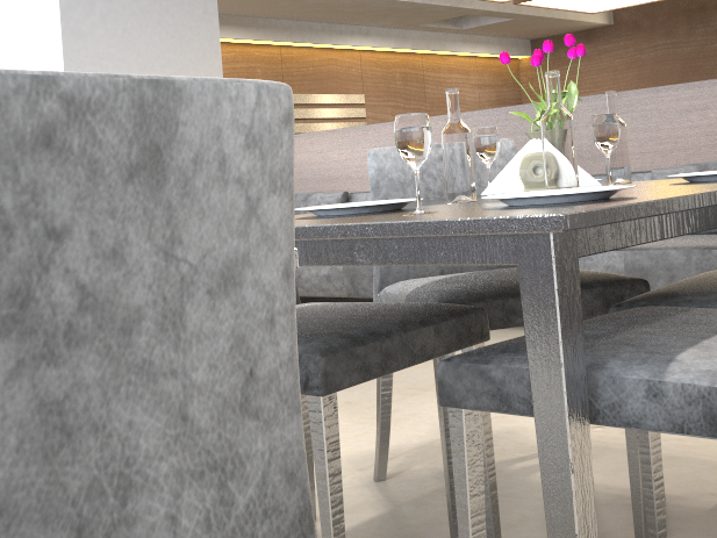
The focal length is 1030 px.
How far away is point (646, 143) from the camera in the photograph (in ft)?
15.6

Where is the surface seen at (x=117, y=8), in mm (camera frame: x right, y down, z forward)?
(-1548, -1663, 6447)

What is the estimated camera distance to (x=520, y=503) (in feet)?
7.19

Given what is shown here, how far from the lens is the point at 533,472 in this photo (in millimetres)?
2399

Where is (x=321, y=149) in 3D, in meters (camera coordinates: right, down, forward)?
(-0.23, -0.72, 6.20)

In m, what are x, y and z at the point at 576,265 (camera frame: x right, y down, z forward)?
(0.25, 0.00, 1.17)

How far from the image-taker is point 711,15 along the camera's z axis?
1036 cm

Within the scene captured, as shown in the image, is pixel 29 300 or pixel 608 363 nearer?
pixel 29 300

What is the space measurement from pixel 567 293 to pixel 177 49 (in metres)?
6.01

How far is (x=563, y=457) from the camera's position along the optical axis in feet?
3.82

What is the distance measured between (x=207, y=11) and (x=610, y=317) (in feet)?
19.5

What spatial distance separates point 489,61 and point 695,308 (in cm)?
1040

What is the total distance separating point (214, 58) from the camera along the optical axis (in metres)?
7.03

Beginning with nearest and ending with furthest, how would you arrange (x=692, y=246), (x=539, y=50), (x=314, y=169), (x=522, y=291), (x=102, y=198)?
(x=102, y=198)
(x=522, y=291)
(x=539, y=50)
(x=692, y=246)
(x=314, y=169)

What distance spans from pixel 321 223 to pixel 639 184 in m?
0.92

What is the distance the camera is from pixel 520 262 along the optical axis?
1165 mm

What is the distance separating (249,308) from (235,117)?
126 mm

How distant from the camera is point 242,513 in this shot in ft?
2.27

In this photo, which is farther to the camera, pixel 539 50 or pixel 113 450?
pixel 539 50

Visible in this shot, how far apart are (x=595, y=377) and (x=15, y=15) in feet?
20.0

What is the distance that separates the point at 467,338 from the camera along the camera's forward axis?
1823 mm

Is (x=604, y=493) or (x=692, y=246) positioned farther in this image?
(x=692, y=246)

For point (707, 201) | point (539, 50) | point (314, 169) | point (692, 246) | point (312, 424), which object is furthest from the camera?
point (314, 169)
